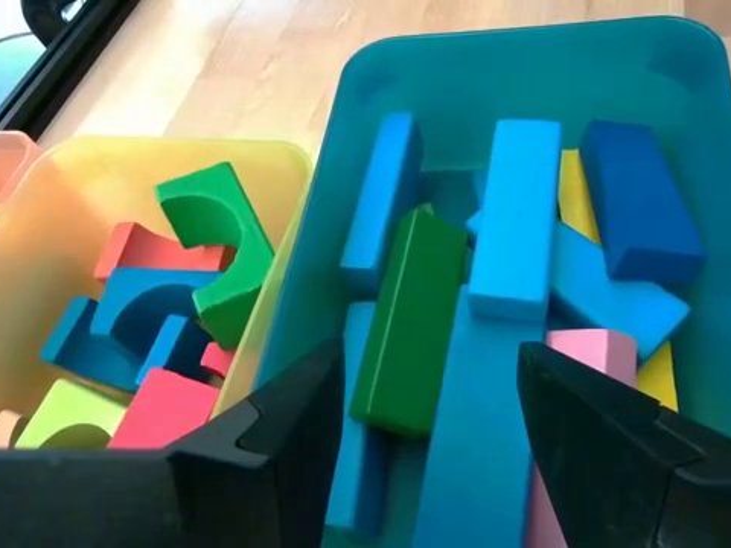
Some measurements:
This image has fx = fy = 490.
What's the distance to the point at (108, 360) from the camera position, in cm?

20.2 centimetres

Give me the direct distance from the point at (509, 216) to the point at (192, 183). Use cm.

11.4 centimetres

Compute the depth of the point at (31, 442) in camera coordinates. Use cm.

17.8 centimetres

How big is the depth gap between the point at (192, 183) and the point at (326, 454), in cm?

9.5 centimetres

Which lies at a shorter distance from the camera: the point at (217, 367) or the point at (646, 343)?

the point at (646, 343)

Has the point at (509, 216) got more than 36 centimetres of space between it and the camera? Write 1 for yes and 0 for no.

0

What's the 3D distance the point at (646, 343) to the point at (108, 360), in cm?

19.8 centimetres

